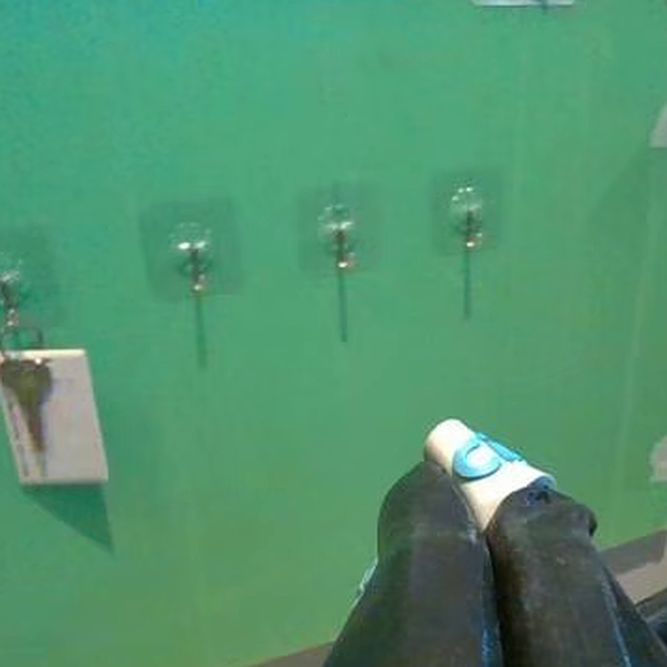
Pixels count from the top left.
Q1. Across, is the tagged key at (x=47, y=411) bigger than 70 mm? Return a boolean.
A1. False

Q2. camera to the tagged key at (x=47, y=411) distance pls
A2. The tagged key at (x=47, y=411) sits about 16.5 in away.

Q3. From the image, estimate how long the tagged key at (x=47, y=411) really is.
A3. I'd guess 3.1 in.

